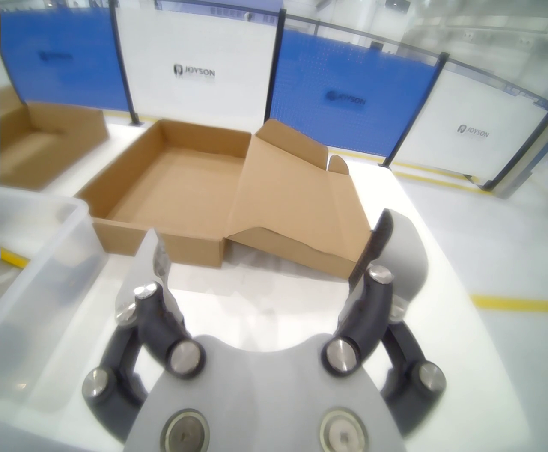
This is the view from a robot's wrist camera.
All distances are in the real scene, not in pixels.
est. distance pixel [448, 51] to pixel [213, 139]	2.55 m.
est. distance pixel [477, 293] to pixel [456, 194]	1.46 m.
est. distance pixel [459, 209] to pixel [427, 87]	1.31 m.
